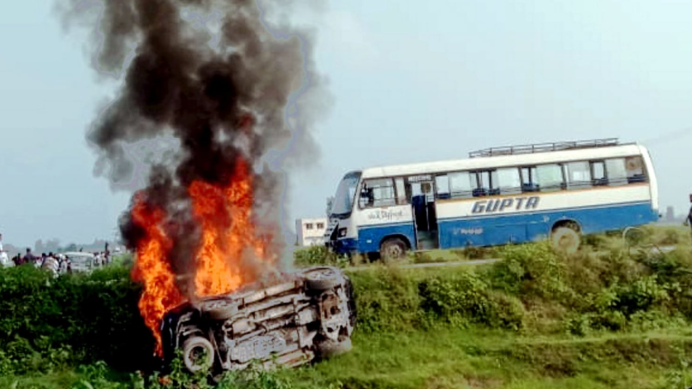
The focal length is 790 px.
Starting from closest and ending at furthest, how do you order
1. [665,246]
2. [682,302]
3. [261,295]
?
[261,295] → [682,302] → [665,246]

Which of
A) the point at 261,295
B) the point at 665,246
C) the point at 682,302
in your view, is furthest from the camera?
the point at 665,246

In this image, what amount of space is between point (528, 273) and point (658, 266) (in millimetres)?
2905

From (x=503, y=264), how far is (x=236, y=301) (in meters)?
7.08

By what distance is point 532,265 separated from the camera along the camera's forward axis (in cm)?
1834

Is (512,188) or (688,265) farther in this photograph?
(512,188)

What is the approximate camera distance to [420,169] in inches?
874

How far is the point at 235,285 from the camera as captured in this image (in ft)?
53.5

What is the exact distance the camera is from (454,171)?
22.1 metres

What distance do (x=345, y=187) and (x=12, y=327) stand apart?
9658 millimetres

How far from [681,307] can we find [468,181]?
6.73 meters

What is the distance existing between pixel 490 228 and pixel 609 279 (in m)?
4.24

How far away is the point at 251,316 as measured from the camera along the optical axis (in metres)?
14.6

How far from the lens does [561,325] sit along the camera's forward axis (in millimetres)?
17048

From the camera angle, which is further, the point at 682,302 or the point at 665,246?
the point at 665,246

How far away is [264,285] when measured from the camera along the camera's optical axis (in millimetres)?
15105

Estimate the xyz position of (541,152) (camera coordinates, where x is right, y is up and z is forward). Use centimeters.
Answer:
(552, 119, 2238)

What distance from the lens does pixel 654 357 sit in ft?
50.0

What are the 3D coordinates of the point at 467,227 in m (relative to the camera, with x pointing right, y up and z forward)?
(3.37, -0.92, 21.92)

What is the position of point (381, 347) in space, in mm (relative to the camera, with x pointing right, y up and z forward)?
(735, -3192, 16520)

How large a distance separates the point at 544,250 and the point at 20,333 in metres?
11.9

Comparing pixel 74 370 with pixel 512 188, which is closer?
pixel 74 370

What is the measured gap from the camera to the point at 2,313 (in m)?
17.0
